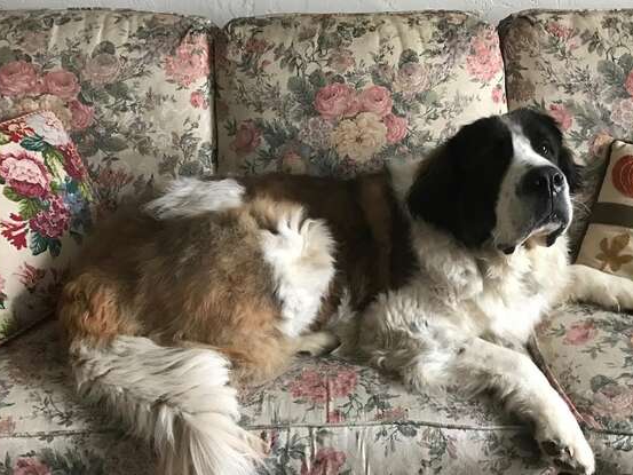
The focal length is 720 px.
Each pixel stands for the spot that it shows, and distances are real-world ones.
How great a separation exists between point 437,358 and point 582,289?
1.87 ft

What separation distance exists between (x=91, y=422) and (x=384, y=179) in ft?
3.32

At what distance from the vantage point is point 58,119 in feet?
7.12

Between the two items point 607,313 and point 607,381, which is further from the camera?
point 607,313

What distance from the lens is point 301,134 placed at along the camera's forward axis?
86.4 inches

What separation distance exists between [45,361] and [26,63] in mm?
976

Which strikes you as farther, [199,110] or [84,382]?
[199,110]

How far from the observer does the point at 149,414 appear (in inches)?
57.9

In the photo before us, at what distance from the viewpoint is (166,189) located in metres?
2.03

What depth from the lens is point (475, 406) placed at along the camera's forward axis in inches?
60.9

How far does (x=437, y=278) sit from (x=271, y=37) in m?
0.94

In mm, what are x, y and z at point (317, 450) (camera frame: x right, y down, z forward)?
(3, 434, 1465)

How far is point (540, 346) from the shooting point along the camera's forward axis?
5.95ft

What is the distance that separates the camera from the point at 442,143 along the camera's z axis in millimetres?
2049

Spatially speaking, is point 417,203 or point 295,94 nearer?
point 417,203

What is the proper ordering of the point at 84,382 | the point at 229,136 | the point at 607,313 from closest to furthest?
1. the point at 84,382
2. the point at 607,313
3. the point at 229,136

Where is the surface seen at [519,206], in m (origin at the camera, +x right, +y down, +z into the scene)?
(0.47, -0.07, 1.64)

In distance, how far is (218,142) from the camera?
2307 millimetres

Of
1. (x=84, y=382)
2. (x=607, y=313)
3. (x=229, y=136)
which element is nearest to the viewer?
(x=84, y=382)

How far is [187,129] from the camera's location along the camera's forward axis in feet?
7.30

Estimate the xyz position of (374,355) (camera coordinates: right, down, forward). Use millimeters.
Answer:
(143, 288, 1749)

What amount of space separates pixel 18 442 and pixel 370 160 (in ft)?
4.02

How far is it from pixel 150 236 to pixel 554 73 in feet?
4.33
